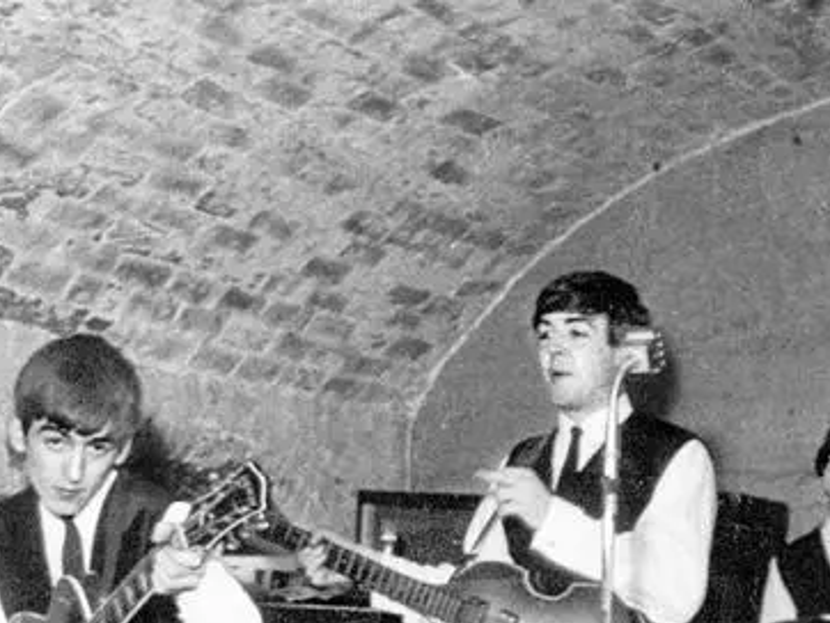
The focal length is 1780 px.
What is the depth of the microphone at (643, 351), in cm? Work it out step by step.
Opposite edges: (618, 350), (666, 350)
Physical size across the view ≈ 10.0 cm
Size in the image = 666 − 618 = 48 px
Distance from the camera = focal length × physical size / size in the image = 1780 × 10.0 / 48 = 370.8 cm
